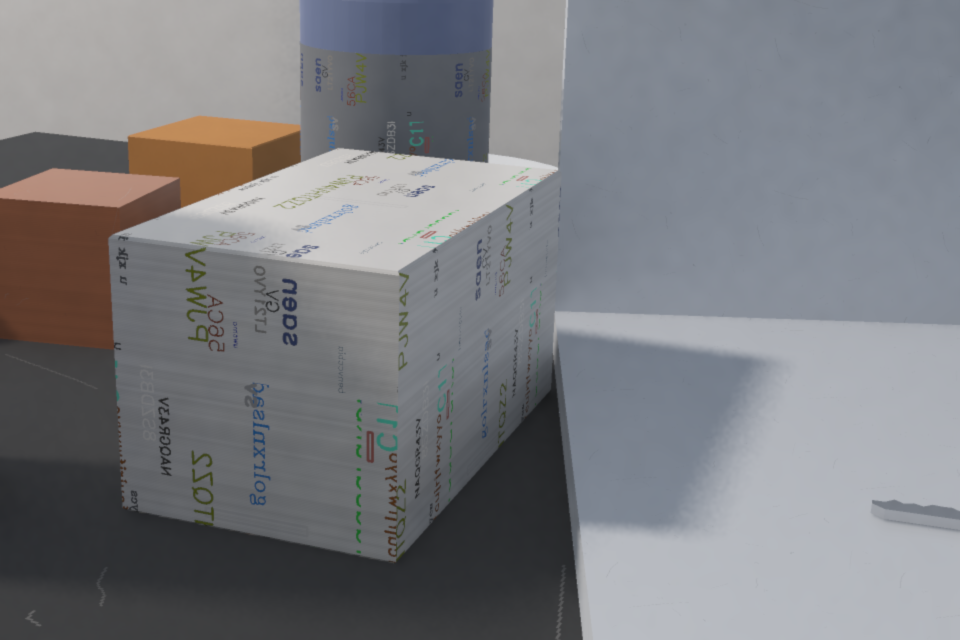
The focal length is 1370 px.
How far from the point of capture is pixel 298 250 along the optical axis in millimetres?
317

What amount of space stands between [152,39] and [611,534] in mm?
2494

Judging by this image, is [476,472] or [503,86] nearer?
[476,472]

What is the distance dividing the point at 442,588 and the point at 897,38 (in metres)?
0.247

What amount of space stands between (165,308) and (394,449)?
0.212 feet

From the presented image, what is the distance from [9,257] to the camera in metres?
0.461

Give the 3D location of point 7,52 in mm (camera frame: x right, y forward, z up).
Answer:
(-906, 2636, 513)

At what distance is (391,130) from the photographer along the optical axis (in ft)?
1.501

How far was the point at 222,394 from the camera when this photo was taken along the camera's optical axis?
1.074ft

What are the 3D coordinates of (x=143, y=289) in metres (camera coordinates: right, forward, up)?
(-0.080, 0.327, 0.007)

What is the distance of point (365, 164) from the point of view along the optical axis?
41.5cm

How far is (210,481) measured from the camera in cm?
33.6

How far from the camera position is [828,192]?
461mm

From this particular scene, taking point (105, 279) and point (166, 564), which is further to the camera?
point (105, 279)

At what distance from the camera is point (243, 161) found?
528 mm

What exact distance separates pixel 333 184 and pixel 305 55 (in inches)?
3.88

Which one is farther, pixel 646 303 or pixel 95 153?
pixel 95 153
